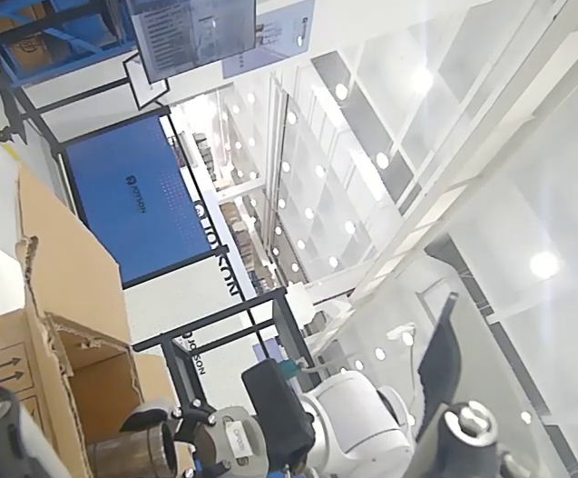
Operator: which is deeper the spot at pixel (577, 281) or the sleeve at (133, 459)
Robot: spot at pixel (577, 281)
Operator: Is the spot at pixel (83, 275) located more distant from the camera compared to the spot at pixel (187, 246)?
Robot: No.
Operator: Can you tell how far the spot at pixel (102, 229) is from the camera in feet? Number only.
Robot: 11.7
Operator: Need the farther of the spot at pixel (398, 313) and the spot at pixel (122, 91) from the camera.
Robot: spot at pixel (398, 313)
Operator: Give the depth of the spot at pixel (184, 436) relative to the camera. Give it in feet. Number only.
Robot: 1.3
